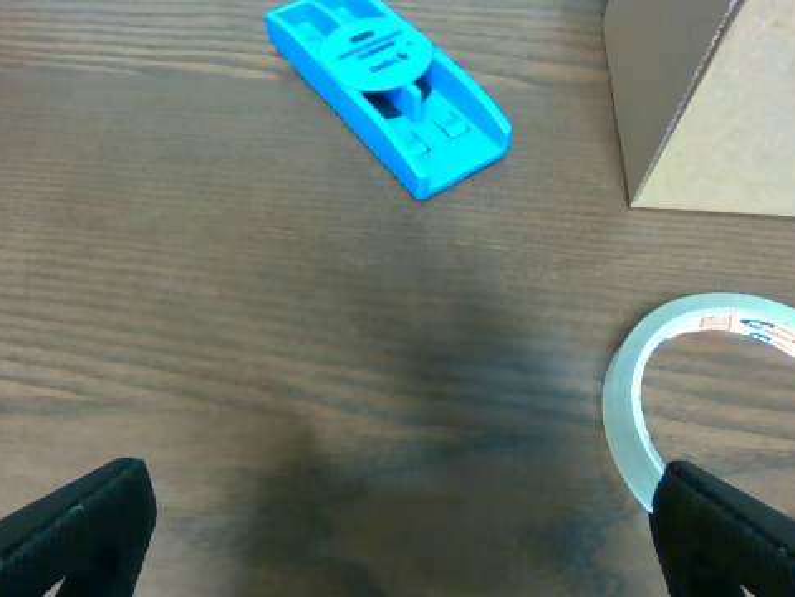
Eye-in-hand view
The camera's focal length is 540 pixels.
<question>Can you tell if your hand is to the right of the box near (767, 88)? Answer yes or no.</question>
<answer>no</answer>
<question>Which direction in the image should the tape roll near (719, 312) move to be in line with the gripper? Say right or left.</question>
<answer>left</answer>
